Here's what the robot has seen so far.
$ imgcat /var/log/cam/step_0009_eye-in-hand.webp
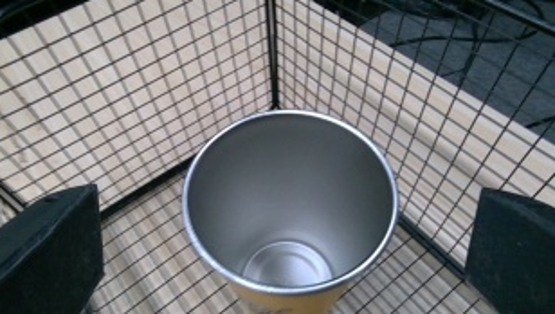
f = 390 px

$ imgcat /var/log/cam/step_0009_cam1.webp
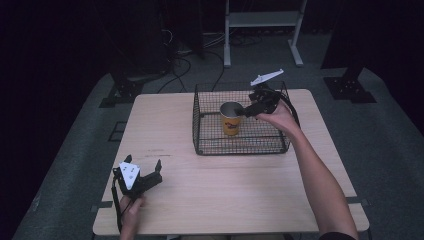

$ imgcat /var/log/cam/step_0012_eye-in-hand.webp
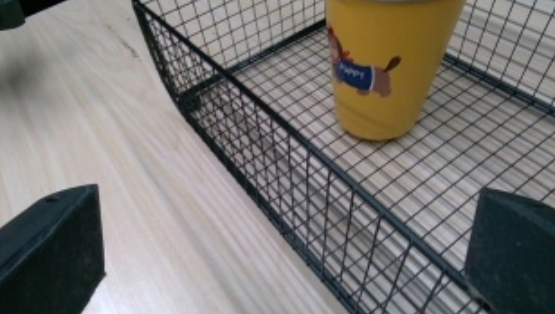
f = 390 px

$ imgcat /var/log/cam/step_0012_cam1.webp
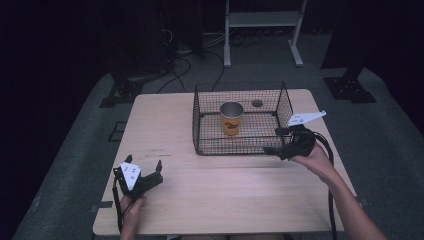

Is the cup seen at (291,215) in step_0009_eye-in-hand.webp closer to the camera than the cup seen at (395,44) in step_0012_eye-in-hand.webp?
no
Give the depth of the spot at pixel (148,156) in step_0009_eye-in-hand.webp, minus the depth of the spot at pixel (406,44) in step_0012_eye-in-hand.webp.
10.6 cm
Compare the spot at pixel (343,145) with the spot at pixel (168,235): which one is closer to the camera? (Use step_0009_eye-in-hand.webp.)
the spot at pixel (343,145)
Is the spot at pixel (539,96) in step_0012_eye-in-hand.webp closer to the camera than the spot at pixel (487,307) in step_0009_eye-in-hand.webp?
no
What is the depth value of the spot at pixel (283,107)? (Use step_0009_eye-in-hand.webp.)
34.7 cm
